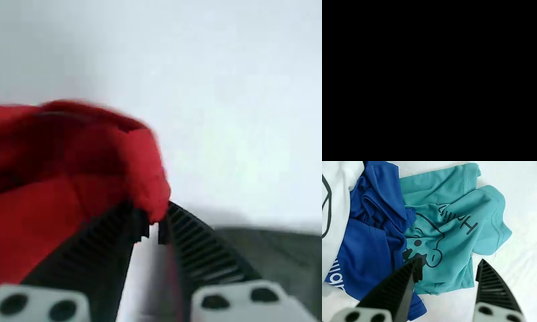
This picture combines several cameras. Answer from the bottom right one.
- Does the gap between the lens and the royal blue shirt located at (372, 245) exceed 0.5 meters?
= no
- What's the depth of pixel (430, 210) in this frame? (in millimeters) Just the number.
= 218
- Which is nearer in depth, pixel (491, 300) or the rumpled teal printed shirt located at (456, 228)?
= pixel (491, 300)
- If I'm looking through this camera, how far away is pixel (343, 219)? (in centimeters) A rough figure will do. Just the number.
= 18
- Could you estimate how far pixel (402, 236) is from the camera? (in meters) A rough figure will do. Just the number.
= 0.20
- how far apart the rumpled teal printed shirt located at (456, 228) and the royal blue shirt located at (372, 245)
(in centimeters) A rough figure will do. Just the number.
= 11
